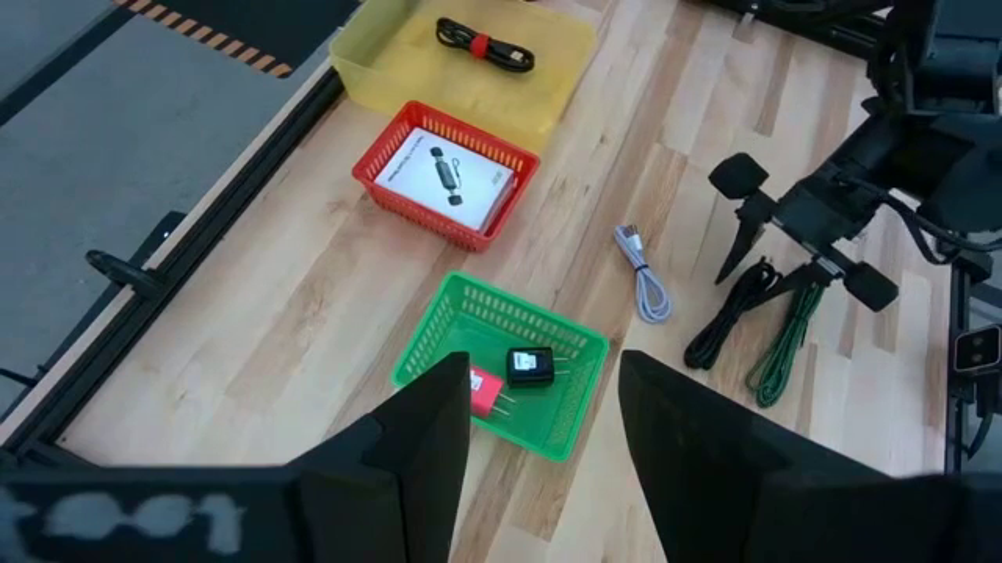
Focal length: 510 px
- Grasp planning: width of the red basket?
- 15 cm
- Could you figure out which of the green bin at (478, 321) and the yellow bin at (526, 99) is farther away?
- The yellow bin
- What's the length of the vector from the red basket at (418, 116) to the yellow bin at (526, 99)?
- 15 cm
